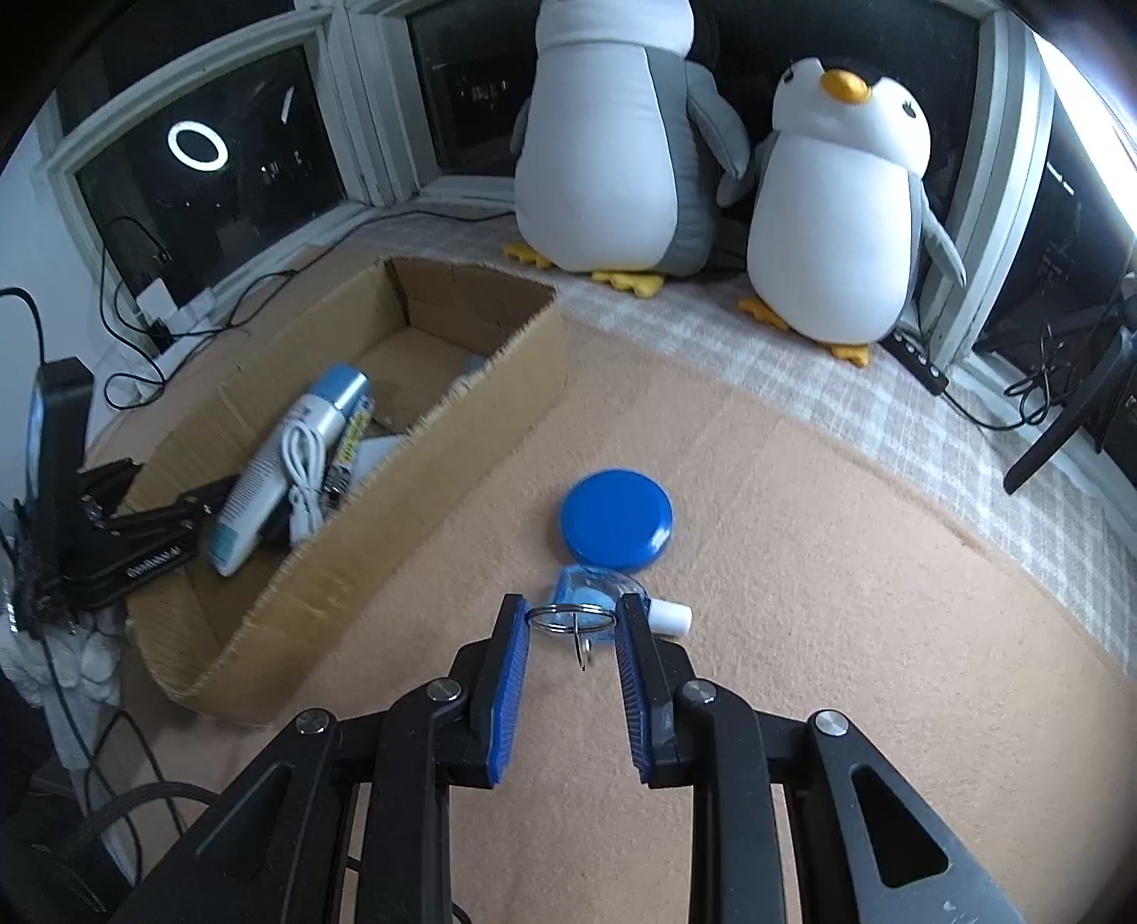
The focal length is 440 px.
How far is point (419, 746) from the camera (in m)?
0.062
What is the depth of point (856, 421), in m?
0.229
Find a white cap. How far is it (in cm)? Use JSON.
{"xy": [669, 617], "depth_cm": 16.7}
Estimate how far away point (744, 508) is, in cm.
20.1
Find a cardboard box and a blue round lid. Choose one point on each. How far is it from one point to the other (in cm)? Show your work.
Cardboard box: at (231, 646), depth ≈ 11.3 cm
Blue round lid: at (617, 517), depth ≈ 19.1 cm
Offset in the image plane ≈ 14.6 cm
Depth offset = 19.1 − 11.3 = 7.8 cm
Total distance = √(offset in the image plane² + depth offset²) = √(14.6² + 7.8²) = 16.6 cm
